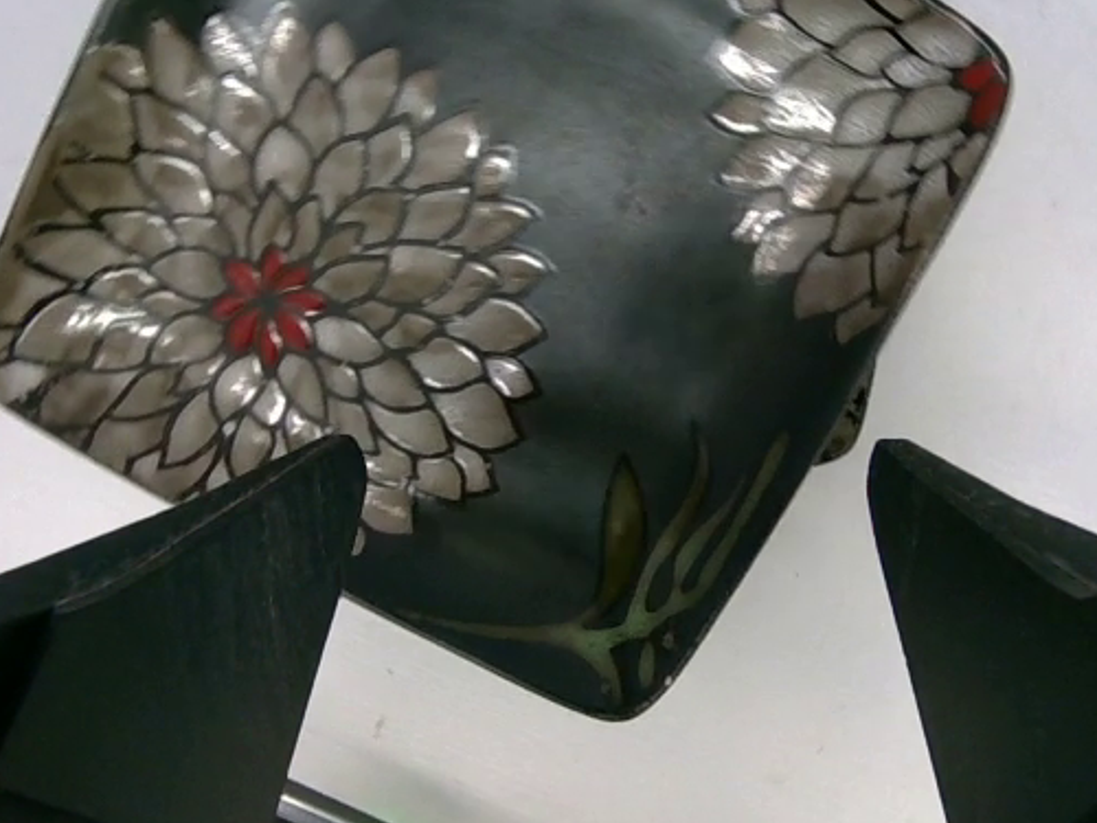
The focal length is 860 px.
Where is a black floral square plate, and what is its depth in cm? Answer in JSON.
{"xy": [547, 172], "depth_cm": 21.3}
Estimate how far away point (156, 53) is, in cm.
20.1
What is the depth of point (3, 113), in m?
0.234
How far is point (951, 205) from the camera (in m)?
0.195
